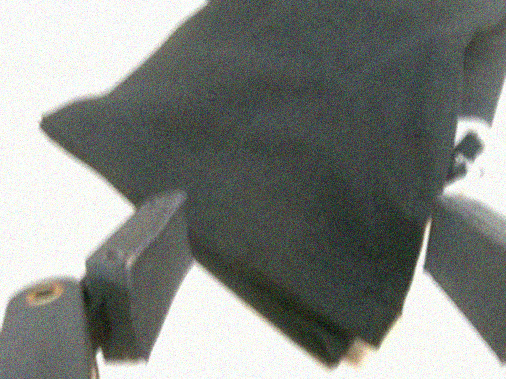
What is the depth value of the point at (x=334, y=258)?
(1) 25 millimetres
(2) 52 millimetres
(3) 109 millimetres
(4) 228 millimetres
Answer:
3
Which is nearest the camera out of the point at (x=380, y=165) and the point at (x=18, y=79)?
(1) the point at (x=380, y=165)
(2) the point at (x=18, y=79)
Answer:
1
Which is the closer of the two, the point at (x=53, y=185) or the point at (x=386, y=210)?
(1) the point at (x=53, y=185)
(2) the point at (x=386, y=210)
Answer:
2
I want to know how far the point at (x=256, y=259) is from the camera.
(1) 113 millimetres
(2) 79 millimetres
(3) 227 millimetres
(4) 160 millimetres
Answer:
1
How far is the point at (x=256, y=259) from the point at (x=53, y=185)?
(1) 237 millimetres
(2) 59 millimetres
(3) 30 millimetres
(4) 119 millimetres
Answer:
4
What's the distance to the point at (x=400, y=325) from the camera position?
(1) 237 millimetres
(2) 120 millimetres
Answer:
2
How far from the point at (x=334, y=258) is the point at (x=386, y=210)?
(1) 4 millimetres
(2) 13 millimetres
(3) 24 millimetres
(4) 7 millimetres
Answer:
3
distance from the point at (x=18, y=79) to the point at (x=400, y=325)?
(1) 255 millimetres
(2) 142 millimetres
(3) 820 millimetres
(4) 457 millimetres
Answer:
1
